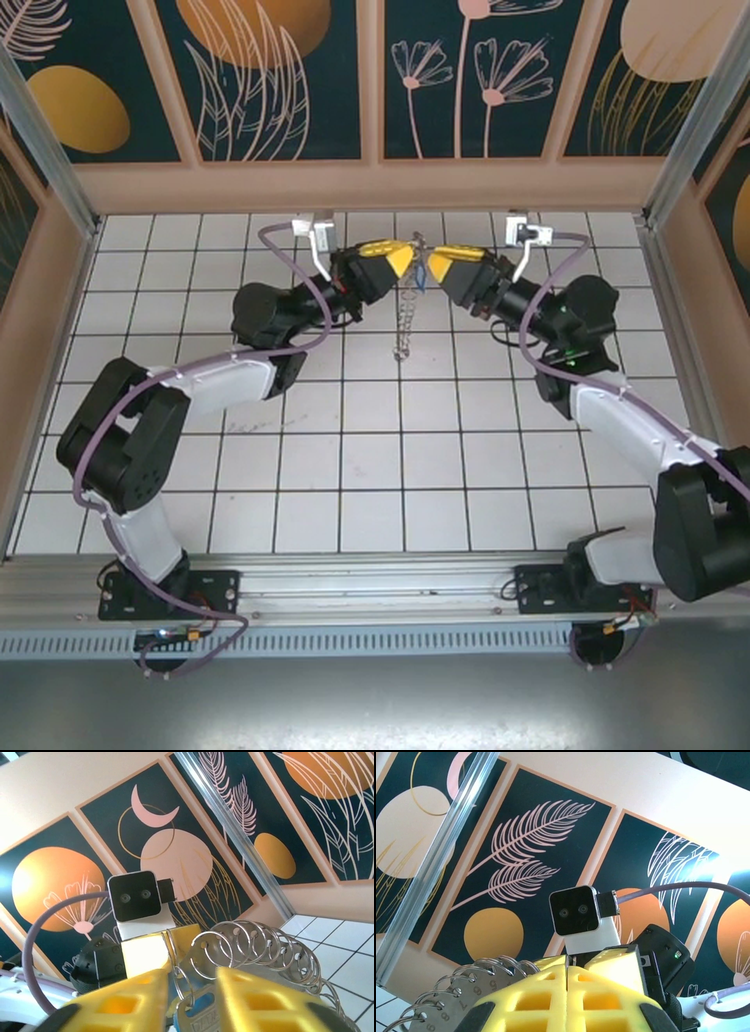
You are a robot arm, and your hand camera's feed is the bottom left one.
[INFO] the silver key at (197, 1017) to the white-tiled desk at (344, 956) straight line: 55.9 cm
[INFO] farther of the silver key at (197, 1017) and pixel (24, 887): pixel (24, 887)
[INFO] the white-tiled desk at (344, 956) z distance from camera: 52.7 cm
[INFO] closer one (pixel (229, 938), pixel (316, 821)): pixel (229, 938)
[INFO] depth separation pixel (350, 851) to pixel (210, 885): 30.7 cm
